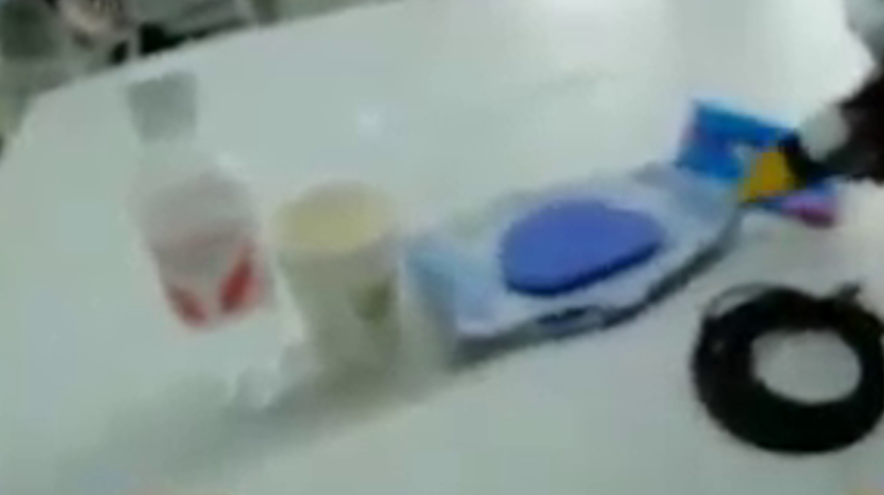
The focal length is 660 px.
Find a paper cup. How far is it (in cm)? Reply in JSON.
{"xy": [331, 235], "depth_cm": 31.0}
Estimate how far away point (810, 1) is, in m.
1.09
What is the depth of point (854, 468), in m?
0.27
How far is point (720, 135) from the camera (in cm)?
49.8
